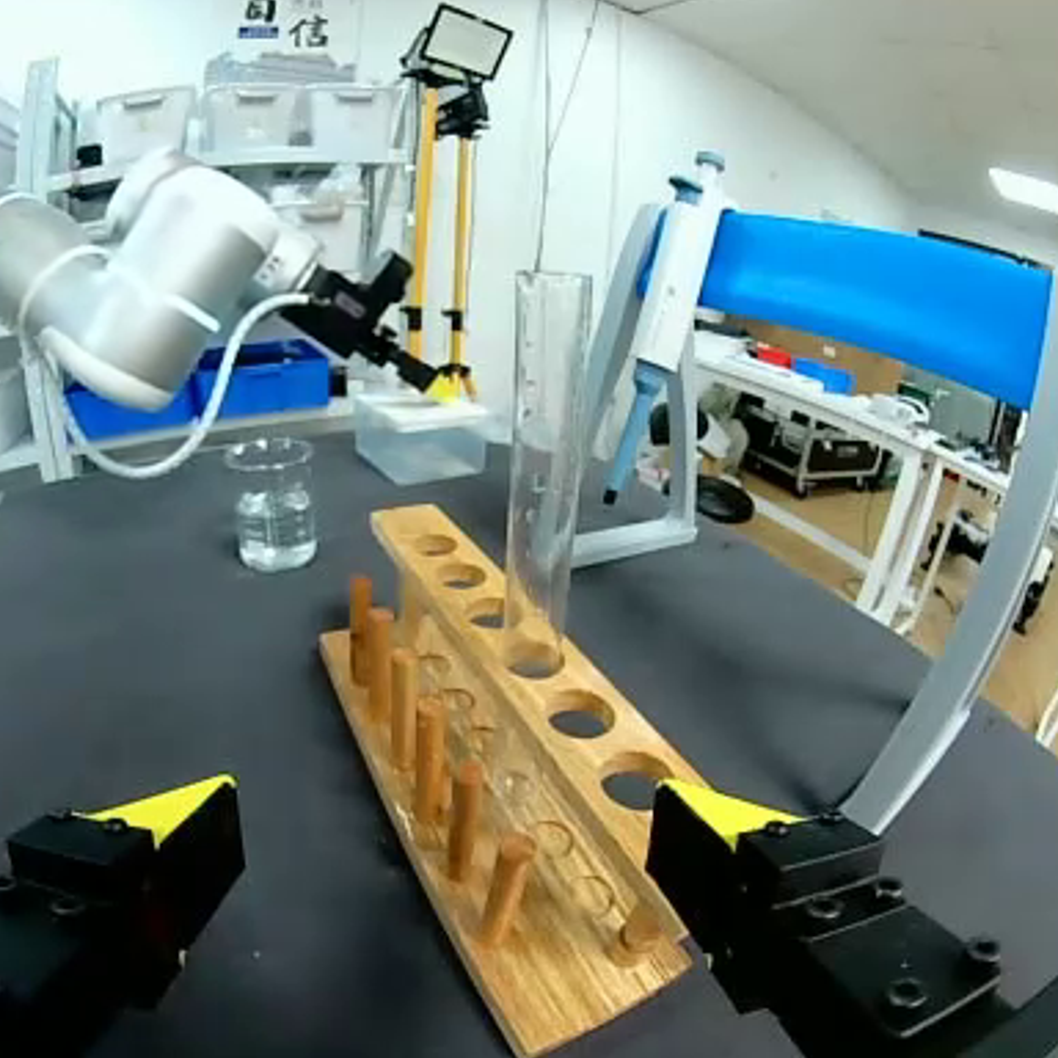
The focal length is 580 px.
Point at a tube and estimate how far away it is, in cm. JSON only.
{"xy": [552, 436], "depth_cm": 15.5}
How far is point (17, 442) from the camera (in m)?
1.489
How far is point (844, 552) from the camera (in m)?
1.860
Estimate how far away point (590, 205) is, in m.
2.319
